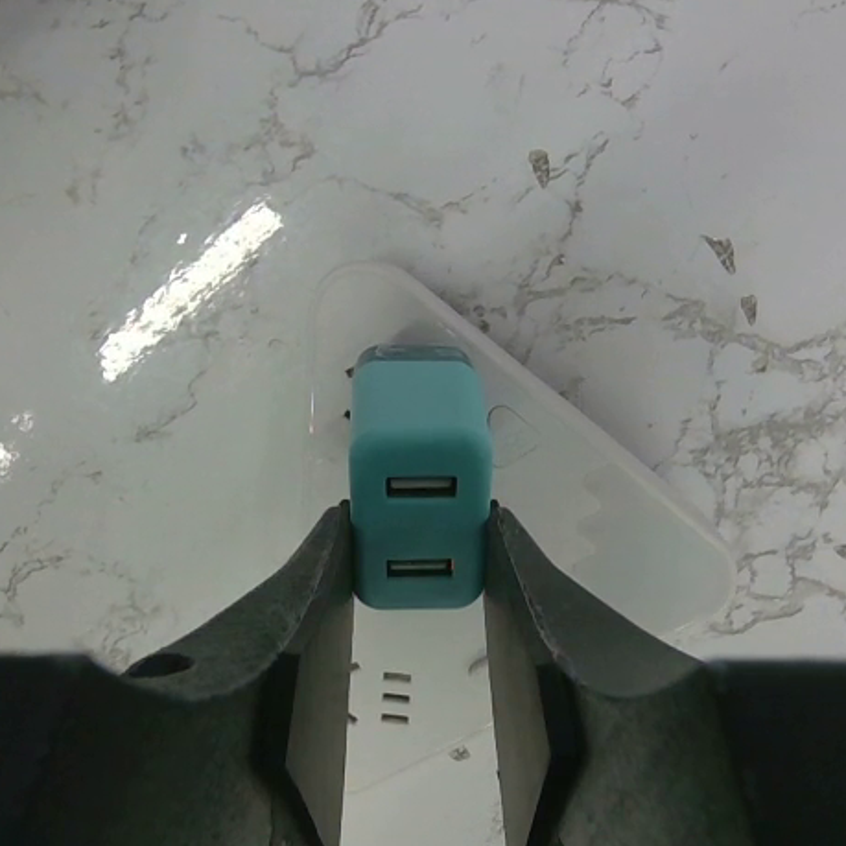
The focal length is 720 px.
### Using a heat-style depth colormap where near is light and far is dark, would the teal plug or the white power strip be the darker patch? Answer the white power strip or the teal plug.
the white power strip

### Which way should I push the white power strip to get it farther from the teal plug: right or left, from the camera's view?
right

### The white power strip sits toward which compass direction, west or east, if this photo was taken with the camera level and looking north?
east

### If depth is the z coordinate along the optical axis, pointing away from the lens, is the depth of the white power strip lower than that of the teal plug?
no

